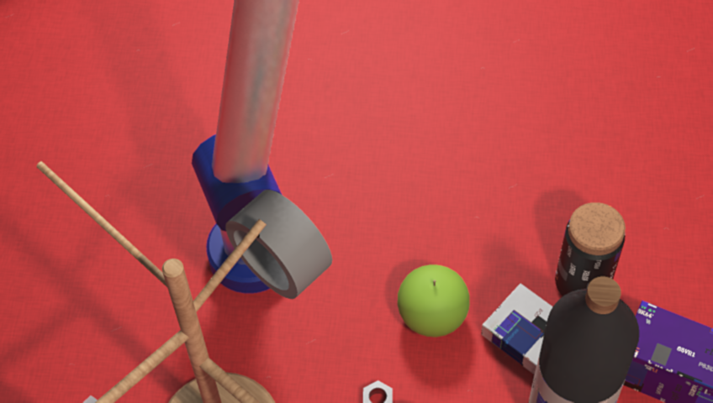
**Question:** Estimate how far from the lens the box seen at x=519, y=327 is. In m, please. Tell me briefly.
**Answer:** 1.49 meters.

**Question:** Are the camera and the bottle seen at x=586, y=347 separated by more than 0.5 meters? Answer yes or no.
**Answer:** Yes.

**Question:** Tell me the distance from the camera to the jar seen at x=589, y=247. In m, please. Answer in a sentence.
**Answer:** I'd say 1.42 meters.

**Question:** I need to know which of pixel x=266, y=99 and pixel x=142, y=308 is farther from the camera. Tell me briefly.
**Answer:** Pixel x=142, y=308, by depth.

**Question:** Measure how far the jar seen at x=589, y=247 and the bottle seen at x=586, y=347 are from each other. In m, please. Tell me briefly.
**Answer:** About 0.22 meters, straight-line.

